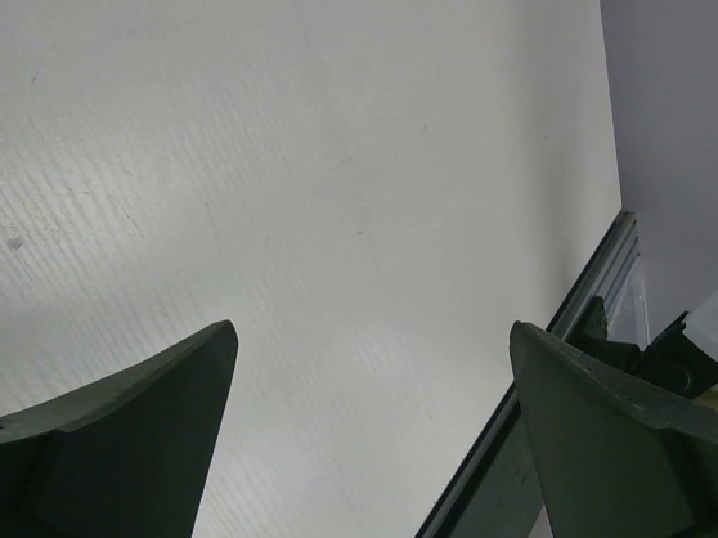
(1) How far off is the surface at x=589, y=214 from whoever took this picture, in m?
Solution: The depth is 0.614 m.
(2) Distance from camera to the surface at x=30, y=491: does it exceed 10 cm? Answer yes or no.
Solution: No.
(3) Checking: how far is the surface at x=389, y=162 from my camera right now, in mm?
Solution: Roughly 324 mm from the viewpoint.
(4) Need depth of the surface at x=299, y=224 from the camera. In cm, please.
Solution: About 27.2 cm.
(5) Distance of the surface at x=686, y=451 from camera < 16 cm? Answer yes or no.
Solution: Yes.
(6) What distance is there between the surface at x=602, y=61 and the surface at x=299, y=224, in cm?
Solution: Just about 53.9 cm.
